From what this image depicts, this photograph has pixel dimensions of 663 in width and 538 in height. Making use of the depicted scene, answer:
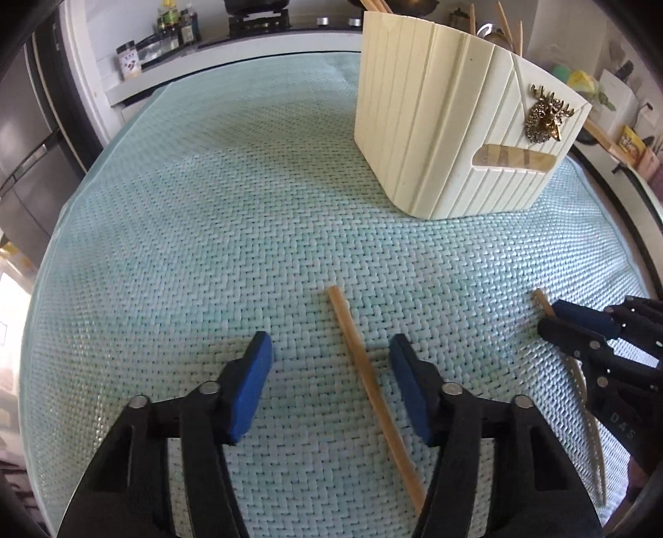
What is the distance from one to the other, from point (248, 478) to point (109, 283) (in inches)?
6.28

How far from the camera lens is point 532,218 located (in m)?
0.175

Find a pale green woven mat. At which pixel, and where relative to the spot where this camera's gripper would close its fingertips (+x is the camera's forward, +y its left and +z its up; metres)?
[207, 248], offset (0.020, 0.077, 0.051)

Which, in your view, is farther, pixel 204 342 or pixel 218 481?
pixel 204 342

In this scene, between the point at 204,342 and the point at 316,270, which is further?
the point at 316,270

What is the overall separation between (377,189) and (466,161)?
73 millimetres

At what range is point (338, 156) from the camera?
0.652ft

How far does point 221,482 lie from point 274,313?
0.094 m

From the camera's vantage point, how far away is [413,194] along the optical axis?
0.489 feet

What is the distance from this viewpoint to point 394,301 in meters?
0.134

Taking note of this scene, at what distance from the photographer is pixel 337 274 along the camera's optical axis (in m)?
0.142

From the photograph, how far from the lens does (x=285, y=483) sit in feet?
0.286

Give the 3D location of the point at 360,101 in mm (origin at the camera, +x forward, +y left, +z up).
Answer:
(169, -25, 137)

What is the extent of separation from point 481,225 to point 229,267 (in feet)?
0.577

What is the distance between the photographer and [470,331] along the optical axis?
4.89 inches

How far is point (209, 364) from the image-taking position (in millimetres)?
115

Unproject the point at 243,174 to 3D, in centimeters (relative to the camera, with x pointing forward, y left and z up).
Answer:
(18.7, 7.0, 8.1)

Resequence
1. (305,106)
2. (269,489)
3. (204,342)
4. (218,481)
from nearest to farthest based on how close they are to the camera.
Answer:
(218,481) < (269,489) < (204,342) < (305,106)
